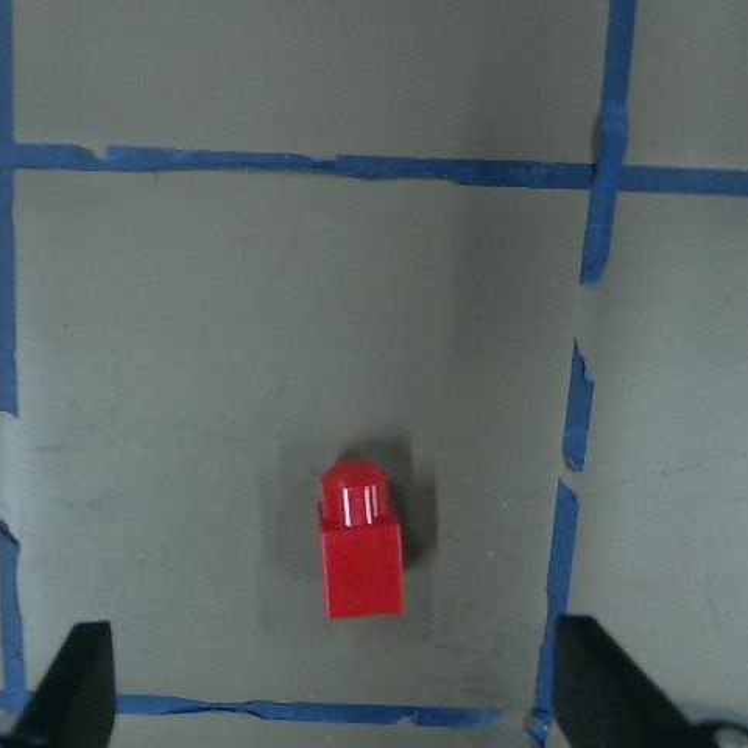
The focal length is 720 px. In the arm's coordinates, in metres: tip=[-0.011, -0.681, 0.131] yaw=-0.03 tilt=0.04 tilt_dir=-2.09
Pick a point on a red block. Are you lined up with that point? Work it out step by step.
Red block: at (360, 530)
Spot straight below the gripper: (310, 461)
Gap right in the image ≈ 0.019 m
Gap up in the image ≈ -0.019 m
Image right, in the arm's axes = (cos(yaw), sin(yaw)) = (cos(-0.03), sin(-0.03)) = (1.000, -0.030)
Image up, in the arm's axes = (-sin(yaw), cos(yaw)) = (0.030, 1.000)
Move = gap right · image right + gap up · image up = 0.019 · (1.000, -0.030) + (-0.019) · (0.030, 1.000) = (0.018, -0.020) m
Target = tip + move = (-0.011, -0.681) + (0.018, -0.020) = (0.007, -0.701) m
Length of the move = √(0.018² + (-0.020)²) = 0.027 m
Lined up (within 0.02 m)? 0.027 ≥ 0.02, so no
